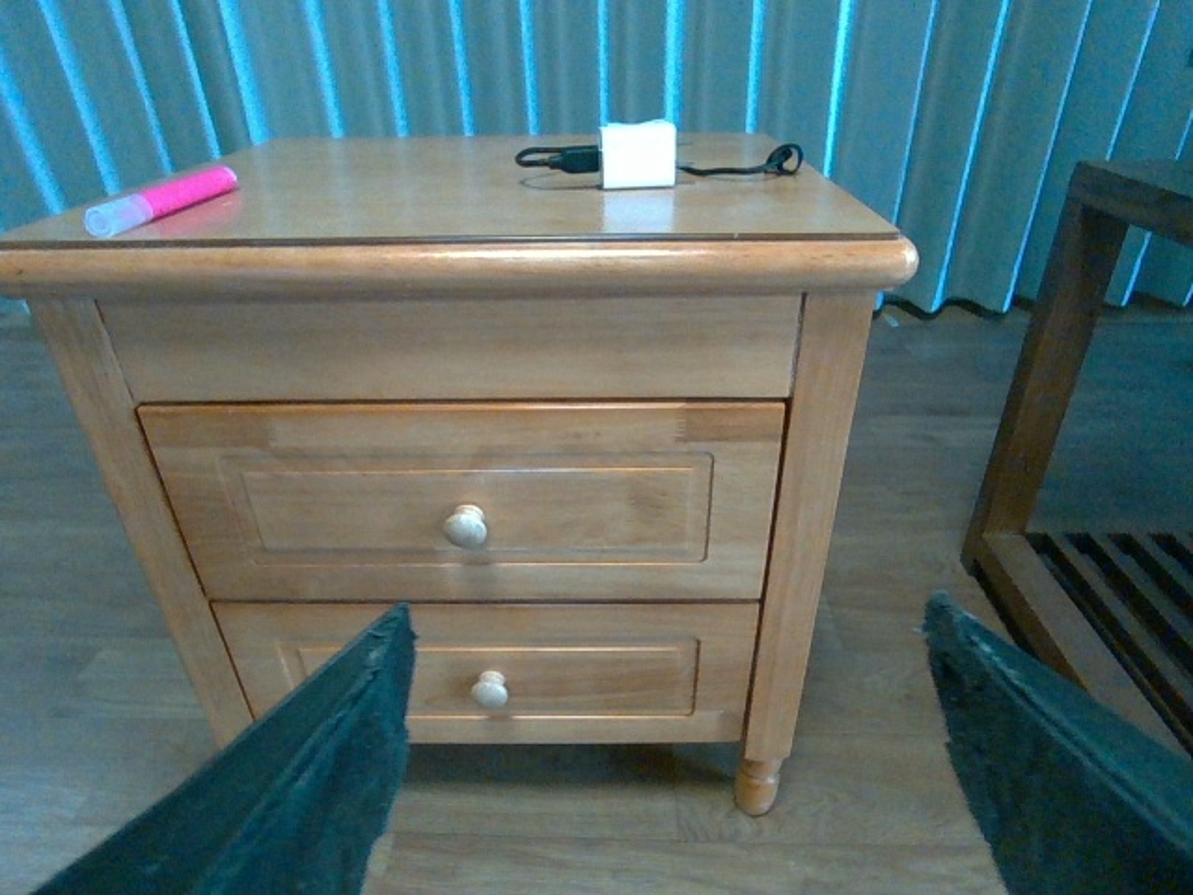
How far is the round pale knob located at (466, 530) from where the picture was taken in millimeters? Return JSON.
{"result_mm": 438}

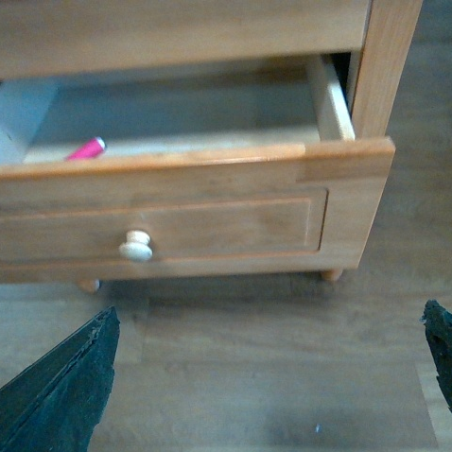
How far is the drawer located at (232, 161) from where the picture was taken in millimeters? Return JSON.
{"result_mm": 244}

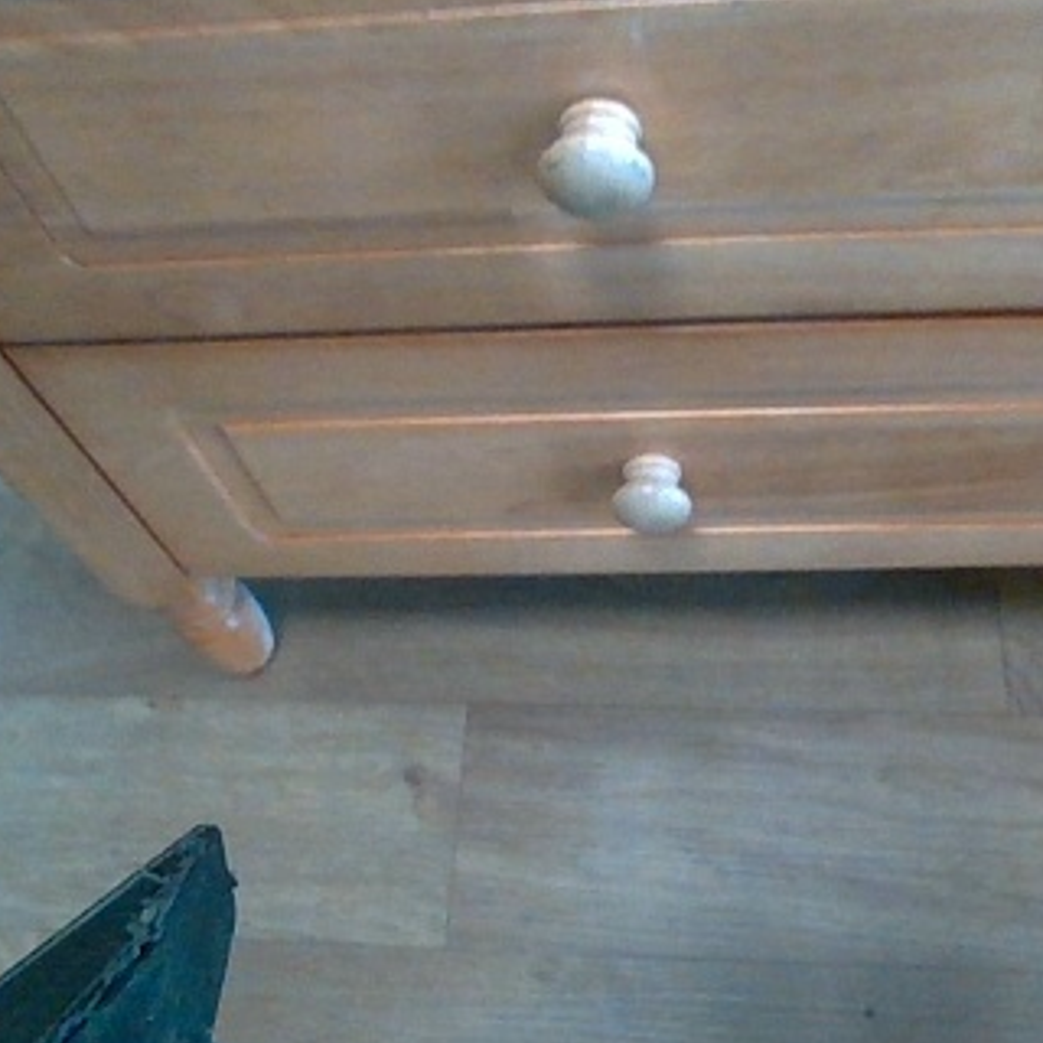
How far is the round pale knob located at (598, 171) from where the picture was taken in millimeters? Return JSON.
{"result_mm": 278}

